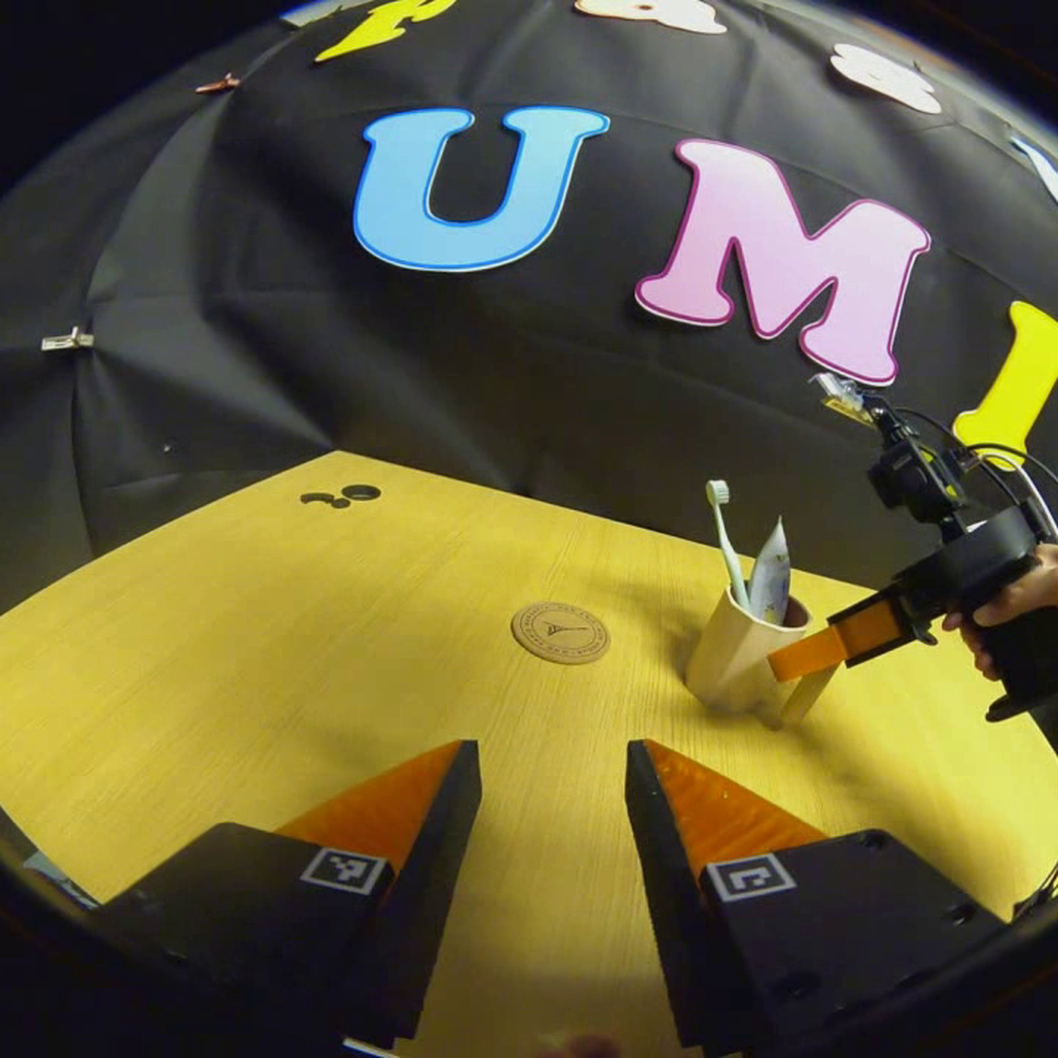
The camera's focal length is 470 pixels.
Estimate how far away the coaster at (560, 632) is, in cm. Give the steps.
True size ≈ 9.4 cm
Edge pixels: (512, 623), (610, 643)
Size in the image = √((610 - 512)² + (643 - 623)²) = 100 px
Depth = focal length · true size / size in the image = 470 · 9.4 / 100 = 44.2 cm
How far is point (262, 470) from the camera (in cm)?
68.7
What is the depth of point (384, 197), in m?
0.425
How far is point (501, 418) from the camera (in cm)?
64.5
